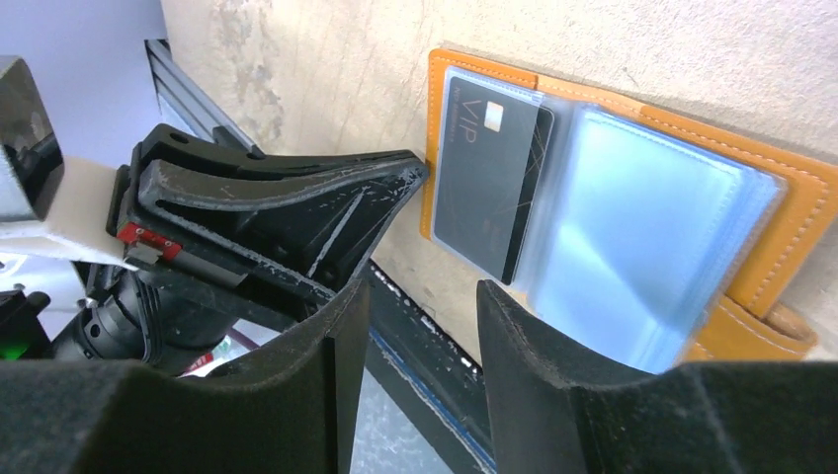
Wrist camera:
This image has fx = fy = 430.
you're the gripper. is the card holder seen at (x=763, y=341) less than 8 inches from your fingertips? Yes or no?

Yes

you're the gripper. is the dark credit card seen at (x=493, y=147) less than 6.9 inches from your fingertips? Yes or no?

Yes

